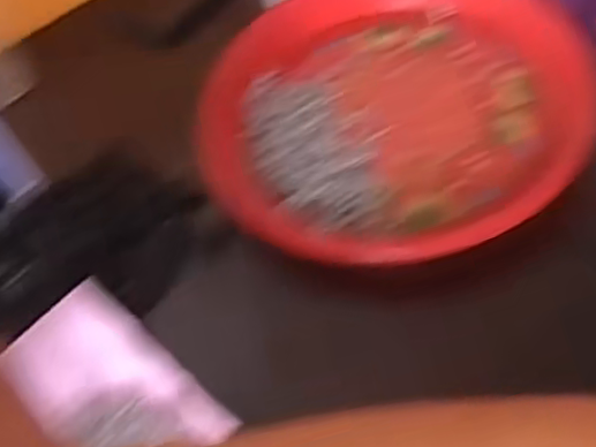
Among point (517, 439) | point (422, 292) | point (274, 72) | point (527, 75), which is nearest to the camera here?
point (517, 439)

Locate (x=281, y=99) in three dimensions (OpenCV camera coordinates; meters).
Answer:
(-0.010, -0.083, 0.479)

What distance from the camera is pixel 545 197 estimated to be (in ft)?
1.277

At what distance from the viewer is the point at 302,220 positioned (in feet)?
1.360

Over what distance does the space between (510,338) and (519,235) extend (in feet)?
0.187

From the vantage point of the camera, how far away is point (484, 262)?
1.298ft

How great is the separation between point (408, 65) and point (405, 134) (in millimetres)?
64

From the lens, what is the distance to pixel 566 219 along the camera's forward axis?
15.01 inches

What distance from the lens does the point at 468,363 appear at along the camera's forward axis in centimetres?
38.8

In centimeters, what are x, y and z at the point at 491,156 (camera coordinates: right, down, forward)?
(11.7, -4.0, 41.6)

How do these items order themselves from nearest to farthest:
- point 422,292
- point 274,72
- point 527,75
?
point 422,292
point 527,75
point 274,72

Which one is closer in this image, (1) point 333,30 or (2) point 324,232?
(2) point 324,232

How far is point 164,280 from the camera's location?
1.398 ft

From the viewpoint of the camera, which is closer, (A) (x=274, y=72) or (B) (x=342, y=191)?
(B) (x=342, y=191)

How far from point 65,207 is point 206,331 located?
0.403ft

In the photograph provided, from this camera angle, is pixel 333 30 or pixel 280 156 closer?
pixel 280 156

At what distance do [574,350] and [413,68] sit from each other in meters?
0.216

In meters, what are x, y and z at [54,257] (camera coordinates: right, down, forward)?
(-0.134, 0.018, 0.431)

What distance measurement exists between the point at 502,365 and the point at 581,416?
0.373 ft

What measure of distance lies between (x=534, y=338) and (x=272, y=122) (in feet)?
0.693

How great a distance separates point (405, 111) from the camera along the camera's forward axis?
457 millimetres

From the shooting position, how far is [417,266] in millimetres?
401

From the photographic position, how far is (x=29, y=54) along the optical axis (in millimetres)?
550
